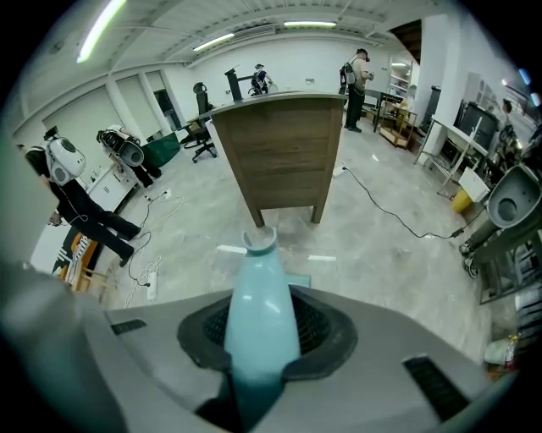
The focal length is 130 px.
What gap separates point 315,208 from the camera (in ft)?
2.50

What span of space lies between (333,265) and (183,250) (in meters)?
1.11

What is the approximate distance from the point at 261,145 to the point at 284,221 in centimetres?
58.4

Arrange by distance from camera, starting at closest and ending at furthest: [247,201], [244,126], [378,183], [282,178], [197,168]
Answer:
[244,126], [282,178], [247,201], [378,183], [197,168]

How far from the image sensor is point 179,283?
0.76 metres

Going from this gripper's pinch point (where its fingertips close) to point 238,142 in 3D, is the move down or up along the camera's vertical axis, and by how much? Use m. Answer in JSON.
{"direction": "up", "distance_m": 0.356}

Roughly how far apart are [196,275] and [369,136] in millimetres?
3168

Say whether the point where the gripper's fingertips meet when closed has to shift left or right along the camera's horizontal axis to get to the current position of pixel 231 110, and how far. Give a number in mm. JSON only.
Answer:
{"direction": "left", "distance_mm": 121}

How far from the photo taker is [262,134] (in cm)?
41.2

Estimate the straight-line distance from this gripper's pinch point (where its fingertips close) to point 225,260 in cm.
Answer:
80.6

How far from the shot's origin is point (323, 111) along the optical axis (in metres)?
0.33

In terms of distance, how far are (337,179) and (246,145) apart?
39.64 inches

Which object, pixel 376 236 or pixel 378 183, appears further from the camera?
pixel 378 183

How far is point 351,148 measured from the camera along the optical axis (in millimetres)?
1479

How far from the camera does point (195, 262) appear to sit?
84.3 cm

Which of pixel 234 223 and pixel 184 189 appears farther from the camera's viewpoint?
pixel 184 189

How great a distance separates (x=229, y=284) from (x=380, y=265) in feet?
3.12

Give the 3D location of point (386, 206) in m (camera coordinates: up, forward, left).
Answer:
(0.131, 0.867, -0.985)

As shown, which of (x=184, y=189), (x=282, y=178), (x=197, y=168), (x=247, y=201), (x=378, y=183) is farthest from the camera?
(x=197, y=168)

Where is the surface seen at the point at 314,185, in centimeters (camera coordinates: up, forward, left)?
(18.2, 60.7, -21.9)

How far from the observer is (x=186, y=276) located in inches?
30.91

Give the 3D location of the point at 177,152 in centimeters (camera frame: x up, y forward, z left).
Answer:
(175.8, 258.5, 235.0)

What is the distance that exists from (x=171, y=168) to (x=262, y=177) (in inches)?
99.63

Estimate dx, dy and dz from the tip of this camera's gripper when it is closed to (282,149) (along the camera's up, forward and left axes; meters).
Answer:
(0.338, 0.353, -0.053)

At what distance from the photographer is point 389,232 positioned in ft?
2.42

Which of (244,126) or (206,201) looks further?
(206,201)

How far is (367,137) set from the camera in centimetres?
171.0
